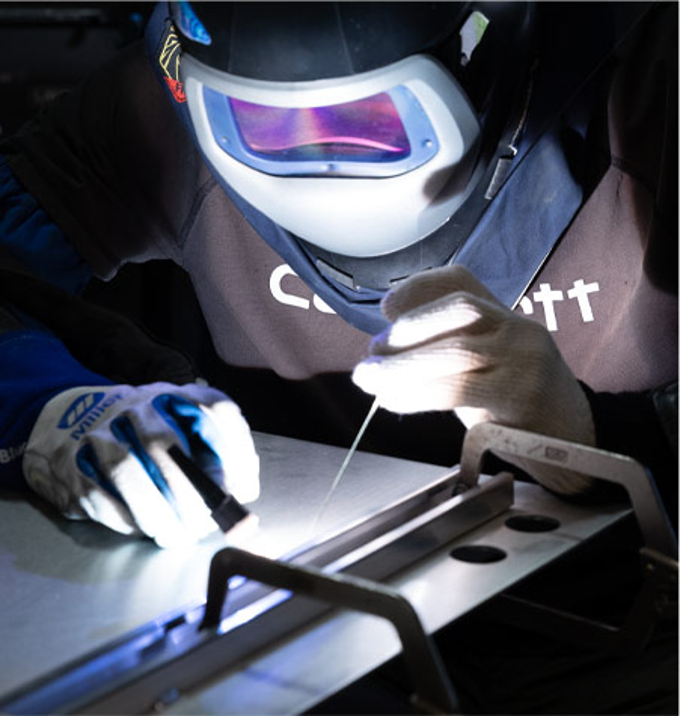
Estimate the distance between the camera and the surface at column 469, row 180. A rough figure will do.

approx. 1102 millimetres

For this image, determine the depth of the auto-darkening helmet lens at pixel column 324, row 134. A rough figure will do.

approx. 1078 millimetres

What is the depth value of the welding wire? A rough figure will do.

approx. 1052 millimetres

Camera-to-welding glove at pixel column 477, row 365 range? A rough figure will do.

approx. 970 millimetres

